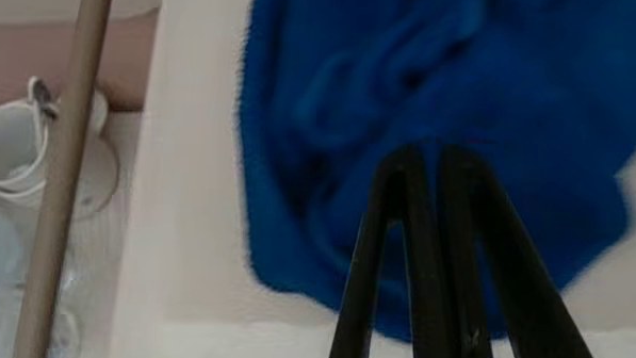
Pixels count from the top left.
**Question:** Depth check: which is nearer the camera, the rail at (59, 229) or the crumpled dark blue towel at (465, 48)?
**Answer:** crumpled dark blue towel

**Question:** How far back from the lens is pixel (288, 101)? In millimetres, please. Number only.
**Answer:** 207

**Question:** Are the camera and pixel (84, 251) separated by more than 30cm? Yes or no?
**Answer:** Yes.

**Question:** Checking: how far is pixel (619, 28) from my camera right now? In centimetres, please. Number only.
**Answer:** 19.9

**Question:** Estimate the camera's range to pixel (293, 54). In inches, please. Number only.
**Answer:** 8.4

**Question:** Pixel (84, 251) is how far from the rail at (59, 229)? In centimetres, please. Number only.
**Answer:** 44.6

